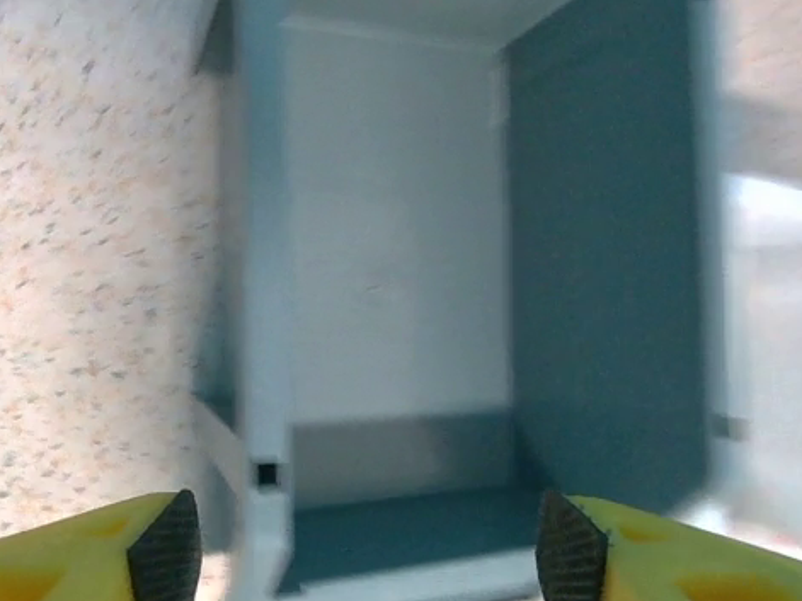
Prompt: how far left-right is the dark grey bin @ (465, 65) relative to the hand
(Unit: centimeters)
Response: right by 4.2 cm

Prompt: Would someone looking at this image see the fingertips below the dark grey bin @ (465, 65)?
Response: yes

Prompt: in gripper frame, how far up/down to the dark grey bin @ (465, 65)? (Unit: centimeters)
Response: up by 2.5 cm

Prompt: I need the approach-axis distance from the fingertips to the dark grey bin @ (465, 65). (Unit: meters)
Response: approximately 0.247 m

